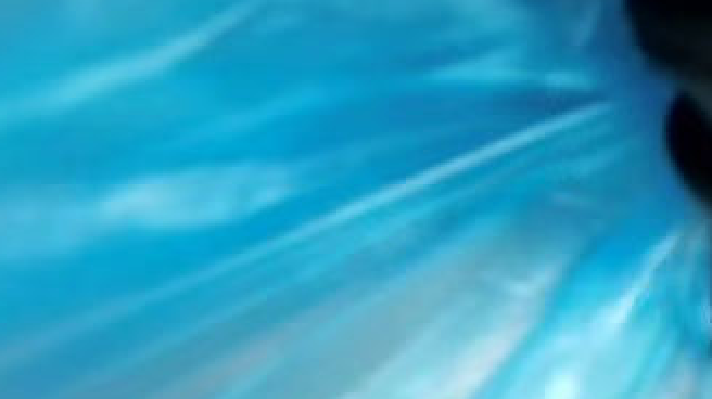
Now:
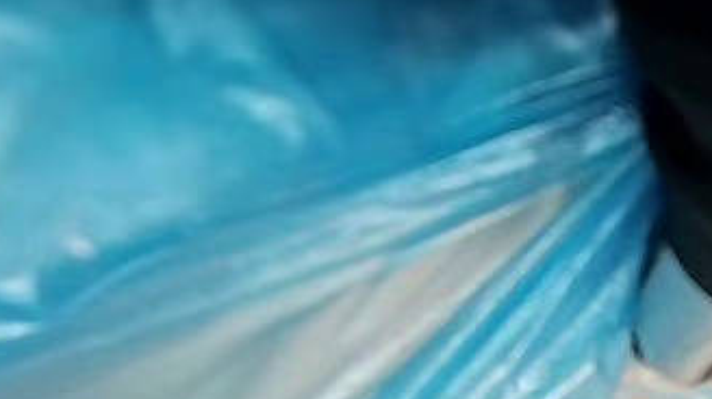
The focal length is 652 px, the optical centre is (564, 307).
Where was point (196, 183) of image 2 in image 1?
out of view
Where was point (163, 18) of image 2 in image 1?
out of view
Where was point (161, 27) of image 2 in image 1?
out of view
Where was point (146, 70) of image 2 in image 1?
out of view
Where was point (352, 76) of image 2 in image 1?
out of view
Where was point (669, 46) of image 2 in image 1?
on the gripper
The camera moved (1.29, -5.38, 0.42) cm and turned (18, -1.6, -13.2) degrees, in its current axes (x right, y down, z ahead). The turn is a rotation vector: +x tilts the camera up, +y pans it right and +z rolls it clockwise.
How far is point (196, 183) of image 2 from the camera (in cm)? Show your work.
In image 1: out of view, so can't triangulate
Estimated depth ≈ 10.4 cm
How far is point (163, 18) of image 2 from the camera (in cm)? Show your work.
In image 1: out of view, so can't triangulate
Estimated depth ≈ 10.8 cm
